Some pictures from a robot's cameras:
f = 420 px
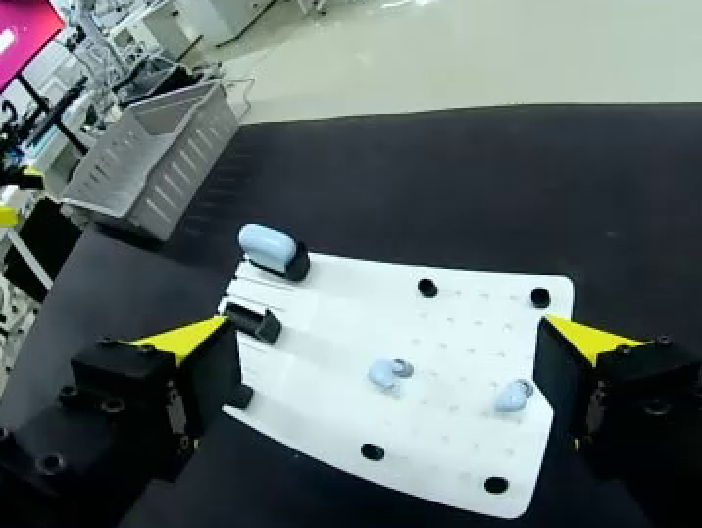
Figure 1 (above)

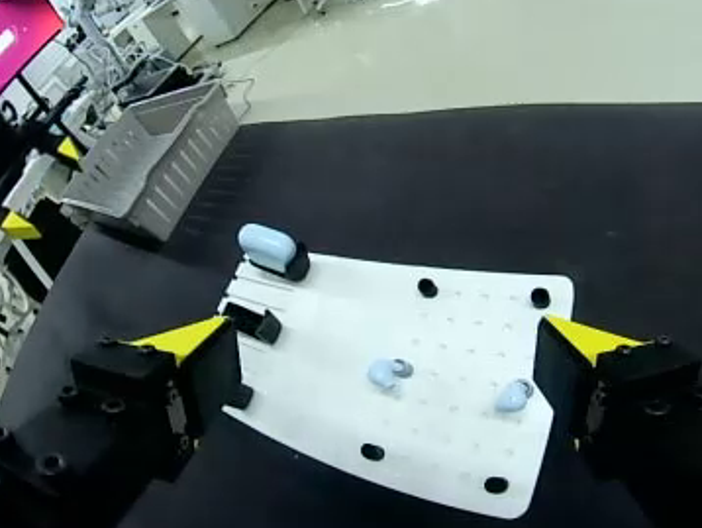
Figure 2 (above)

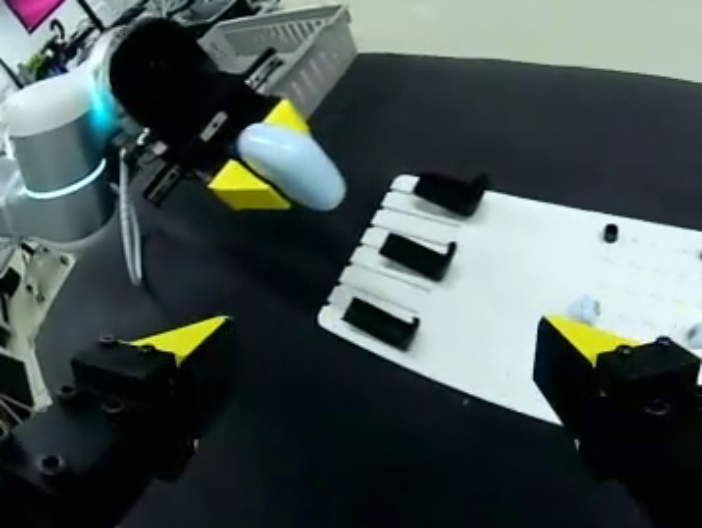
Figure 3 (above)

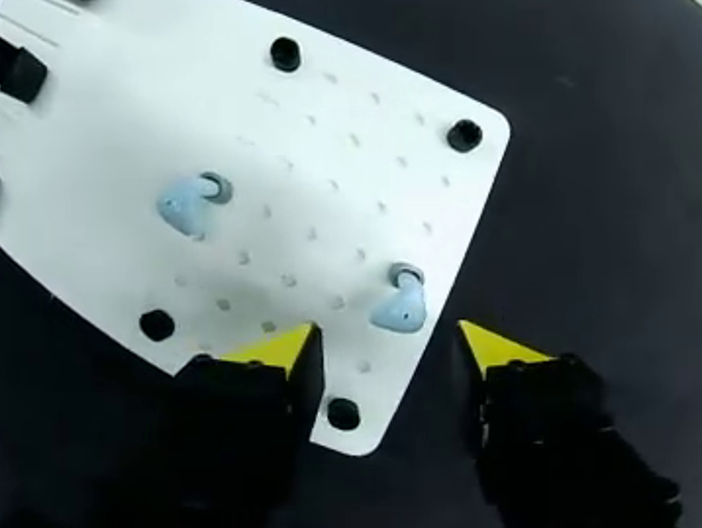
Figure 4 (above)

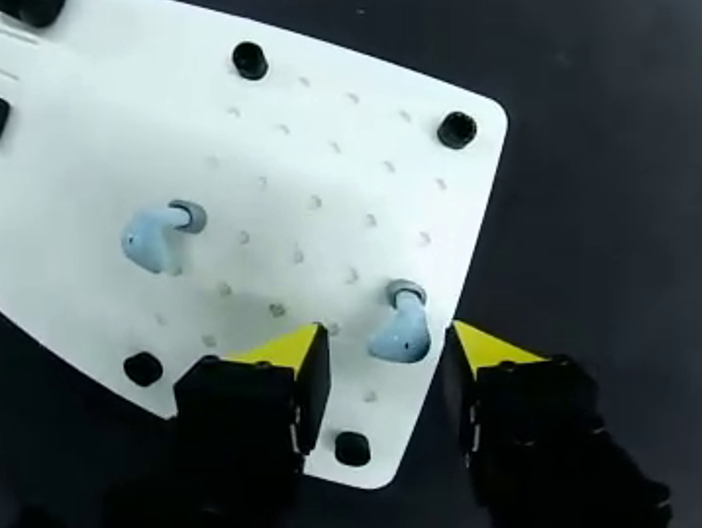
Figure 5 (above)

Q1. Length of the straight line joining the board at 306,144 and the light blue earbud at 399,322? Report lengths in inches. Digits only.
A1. 2.8

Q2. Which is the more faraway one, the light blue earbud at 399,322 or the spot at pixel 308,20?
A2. spot at pixel 308,20

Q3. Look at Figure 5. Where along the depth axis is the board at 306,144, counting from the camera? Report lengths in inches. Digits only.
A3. 5.7

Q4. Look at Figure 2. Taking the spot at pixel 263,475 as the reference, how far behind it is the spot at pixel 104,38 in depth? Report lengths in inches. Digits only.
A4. 77.2

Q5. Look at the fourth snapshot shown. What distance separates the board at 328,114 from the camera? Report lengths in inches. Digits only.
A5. 6.3

